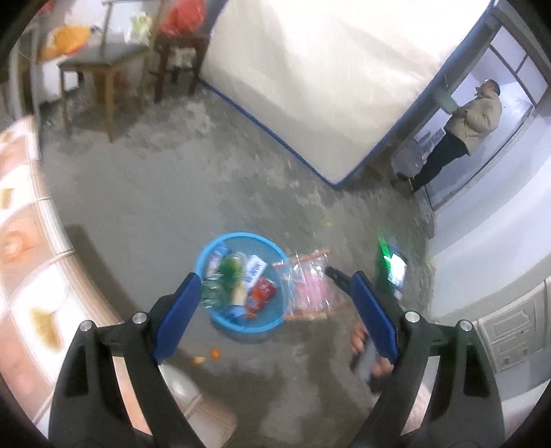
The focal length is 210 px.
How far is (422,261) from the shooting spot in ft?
4.187

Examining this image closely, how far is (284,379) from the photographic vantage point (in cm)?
55.0

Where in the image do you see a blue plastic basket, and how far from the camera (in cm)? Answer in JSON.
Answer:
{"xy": [265, 327], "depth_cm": 42.8}

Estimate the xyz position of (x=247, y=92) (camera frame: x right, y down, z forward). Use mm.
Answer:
(-189, -814, 1170)

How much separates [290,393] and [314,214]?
0.791m

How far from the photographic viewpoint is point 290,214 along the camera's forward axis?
953 mm

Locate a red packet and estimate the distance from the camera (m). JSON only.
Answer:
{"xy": [262, 293], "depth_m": 0.508}

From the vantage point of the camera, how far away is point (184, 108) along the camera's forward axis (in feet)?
3.489

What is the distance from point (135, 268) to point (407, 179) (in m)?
2.172

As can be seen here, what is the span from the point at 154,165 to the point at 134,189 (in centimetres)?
15.0

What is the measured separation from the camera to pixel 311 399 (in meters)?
0.534

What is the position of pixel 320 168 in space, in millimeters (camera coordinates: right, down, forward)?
(254, -298, 1196)

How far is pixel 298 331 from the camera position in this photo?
0.670m

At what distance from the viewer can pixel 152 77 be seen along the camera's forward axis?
3.251 feet

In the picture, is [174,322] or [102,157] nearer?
[174,322]

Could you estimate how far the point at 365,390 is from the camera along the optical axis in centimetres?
61.3

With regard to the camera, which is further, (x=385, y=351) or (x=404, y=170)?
(x=404, y=170)

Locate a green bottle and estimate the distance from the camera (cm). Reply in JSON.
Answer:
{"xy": [227, 267], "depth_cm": 46.4}

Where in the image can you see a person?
[465,131]

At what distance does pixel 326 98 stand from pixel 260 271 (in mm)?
925

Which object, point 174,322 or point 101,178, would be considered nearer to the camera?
point 174,322
